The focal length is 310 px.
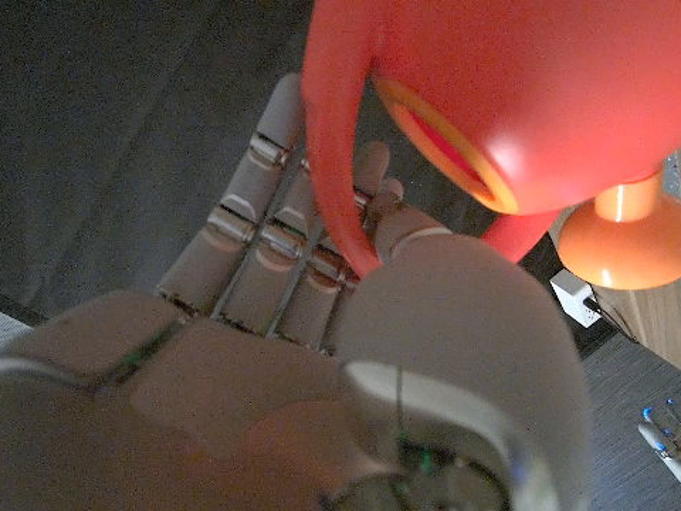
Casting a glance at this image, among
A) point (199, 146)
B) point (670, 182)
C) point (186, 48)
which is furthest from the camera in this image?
point (199, 146)

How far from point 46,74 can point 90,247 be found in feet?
0.775

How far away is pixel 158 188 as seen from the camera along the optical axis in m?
0.500

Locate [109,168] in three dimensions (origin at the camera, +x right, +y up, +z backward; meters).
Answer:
(-0.354, 0.123, -0.471)

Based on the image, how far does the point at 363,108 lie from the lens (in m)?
0.530

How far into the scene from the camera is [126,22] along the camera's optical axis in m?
0.408

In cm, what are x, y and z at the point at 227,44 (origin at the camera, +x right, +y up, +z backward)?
(-16.0, 27.4, -44.7)

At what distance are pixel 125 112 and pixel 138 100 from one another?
2.6 cm

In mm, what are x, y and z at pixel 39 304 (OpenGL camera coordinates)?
(-533, -80, -530)

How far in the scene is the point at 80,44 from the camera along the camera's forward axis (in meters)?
0.404

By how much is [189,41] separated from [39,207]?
13.00 inches

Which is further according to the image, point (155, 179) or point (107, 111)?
point (155, 179)

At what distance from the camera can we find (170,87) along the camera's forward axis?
0.449 metres

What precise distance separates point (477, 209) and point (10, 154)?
0.792 meters

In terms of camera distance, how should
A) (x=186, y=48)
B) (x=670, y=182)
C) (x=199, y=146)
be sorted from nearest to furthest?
(x=670, y=182), (x=186, y=48), (x=199, y=146)

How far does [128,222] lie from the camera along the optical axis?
0.510 metres

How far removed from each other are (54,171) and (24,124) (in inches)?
2.44

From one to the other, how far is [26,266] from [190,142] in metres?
0.339

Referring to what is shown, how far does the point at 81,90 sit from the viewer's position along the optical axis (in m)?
0.424

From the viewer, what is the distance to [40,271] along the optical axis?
50.8 centimetres

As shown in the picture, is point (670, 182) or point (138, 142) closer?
point (670, 182)

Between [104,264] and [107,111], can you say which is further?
[104,264]

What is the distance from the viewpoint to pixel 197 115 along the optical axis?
0.473m
